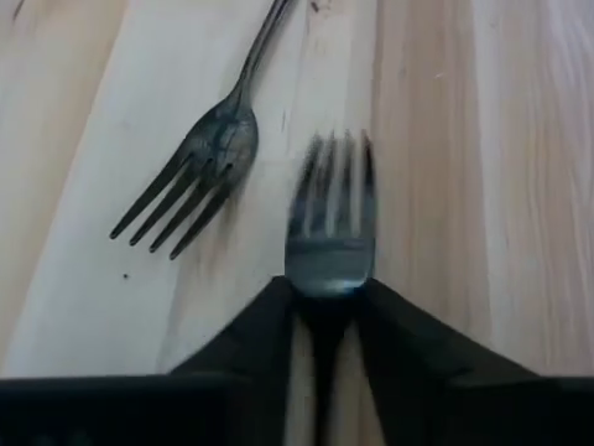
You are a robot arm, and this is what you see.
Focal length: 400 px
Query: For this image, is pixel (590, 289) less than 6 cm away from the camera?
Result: No.
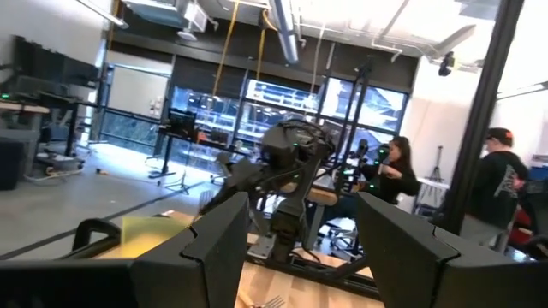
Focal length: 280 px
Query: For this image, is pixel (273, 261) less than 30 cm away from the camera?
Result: No.
